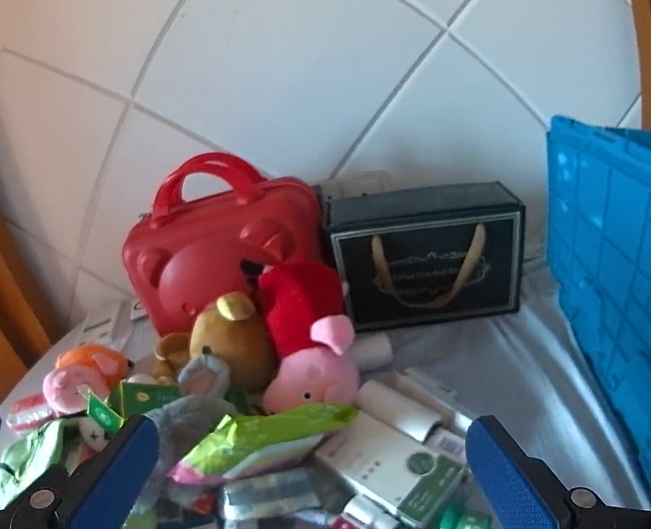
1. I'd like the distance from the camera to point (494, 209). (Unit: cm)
45.8
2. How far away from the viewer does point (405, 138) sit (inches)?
25.9
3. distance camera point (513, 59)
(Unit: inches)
22.5
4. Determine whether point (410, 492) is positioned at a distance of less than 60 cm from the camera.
yes
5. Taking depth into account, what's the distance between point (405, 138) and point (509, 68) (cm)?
26.0
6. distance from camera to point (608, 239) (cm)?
27.9
